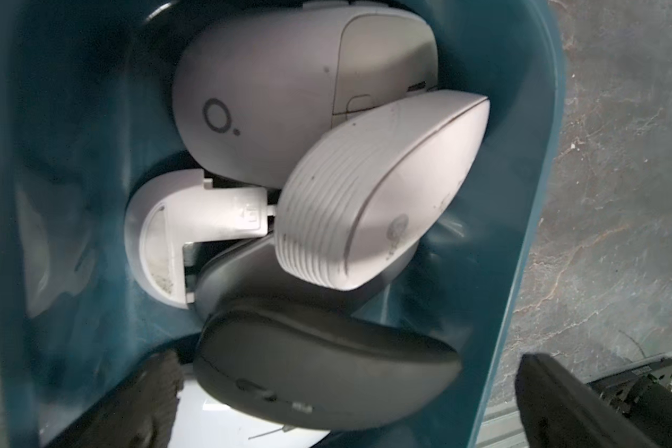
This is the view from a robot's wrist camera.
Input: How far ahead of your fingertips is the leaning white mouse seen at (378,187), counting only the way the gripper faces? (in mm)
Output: Approx. 28 mm.
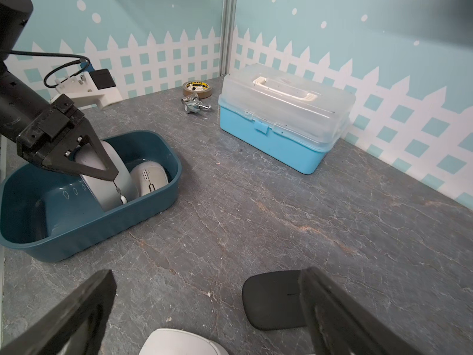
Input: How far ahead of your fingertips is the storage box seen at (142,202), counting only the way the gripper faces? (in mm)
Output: Approx. 170 mm.
